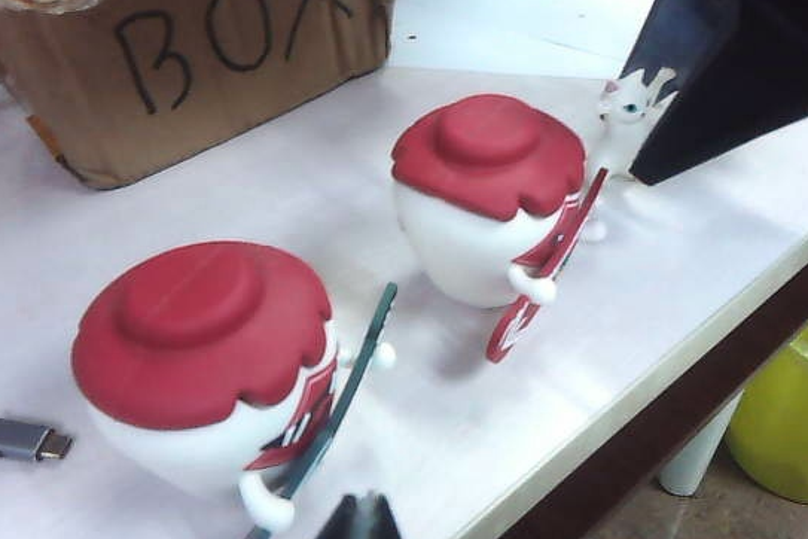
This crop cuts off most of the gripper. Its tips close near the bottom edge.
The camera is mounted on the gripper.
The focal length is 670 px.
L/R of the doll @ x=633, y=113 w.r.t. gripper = right
